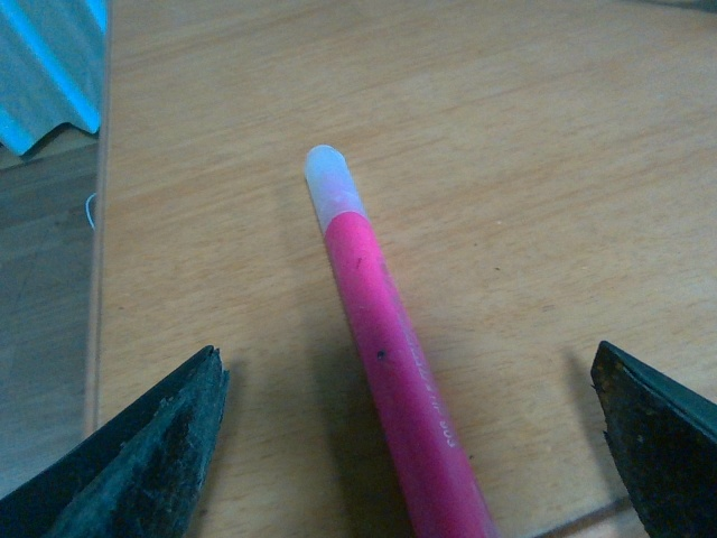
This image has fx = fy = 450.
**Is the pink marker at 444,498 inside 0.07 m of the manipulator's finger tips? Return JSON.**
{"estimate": true}

